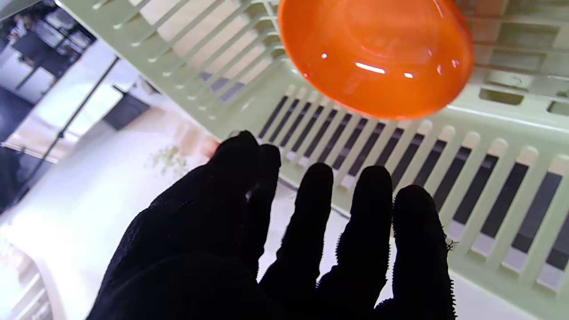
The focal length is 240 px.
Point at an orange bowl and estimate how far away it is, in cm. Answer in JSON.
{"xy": [380, 51], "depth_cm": 21.6}
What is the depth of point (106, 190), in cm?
69.0
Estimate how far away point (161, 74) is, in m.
0.277
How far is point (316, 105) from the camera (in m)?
0.323
